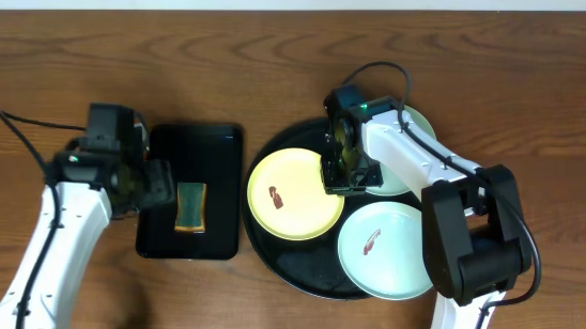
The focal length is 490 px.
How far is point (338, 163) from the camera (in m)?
0.818
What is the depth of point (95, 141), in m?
0.613
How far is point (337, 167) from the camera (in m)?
0.827
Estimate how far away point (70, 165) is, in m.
0.550
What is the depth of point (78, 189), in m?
0.526
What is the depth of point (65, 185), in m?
0.530
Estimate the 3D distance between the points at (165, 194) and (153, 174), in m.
0.036
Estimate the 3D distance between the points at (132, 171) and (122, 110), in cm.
8.7
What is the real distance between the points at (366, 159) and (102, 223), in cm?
41.0
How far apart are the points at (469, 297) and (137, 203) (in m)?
0.459
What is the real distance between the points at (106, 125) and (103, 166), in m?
0.085
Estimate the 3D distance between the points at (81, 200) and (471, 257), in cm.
40.9
